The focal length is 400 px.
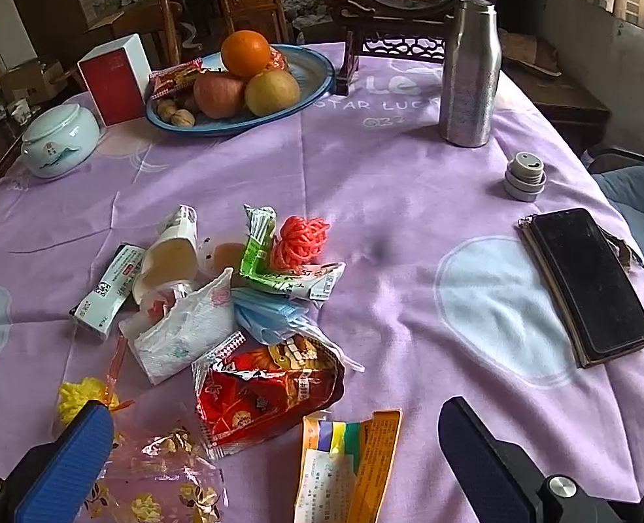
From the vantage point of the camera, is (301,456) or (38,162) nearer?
(301,456)

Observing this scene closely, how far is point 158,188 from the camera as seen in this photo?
46.2cm

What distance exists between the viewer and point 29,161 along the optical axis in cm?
50.1

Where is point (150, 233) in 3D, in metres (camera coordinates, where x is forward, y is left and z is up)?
(0.420, 0.189, 0.034)

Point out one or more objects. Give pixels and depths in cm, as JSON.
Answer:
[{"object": "phone", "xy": [591, 289], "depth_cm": 31.1}, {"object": "steel bottle", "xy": [470, 74], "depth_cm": 42.2}, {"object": "red snack bag", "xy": [271, 388], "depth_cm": 25.3}, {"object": "orange sachet", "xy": [342, 492], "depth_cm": 23.7}]

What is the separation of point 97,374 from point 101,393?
0.044 meters

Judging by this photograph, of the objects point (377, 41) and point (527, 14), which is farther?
point (527, 14)

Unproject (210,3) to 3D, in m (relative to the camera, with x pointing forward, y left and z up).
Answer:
(3.027, 0.931, 2.372)

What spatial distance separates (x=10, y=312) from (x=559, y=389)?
56.1 cm

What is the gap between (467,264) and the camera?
0.361 metres

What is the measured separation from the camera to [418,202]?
41.9 cm

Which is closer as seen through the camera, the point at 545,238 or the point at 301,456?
the point at 301,456

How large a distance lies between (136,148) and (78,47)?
79.32 inches

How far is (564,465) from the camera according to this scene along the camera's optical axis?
0.758 feet

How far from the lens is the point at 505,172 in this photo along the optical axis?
0.423 meters

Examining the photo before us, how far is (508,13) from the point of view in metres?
1.487

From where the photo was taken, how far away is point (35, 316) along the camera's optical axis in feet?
1.165

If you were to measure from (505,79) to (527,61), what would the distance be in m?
0.817
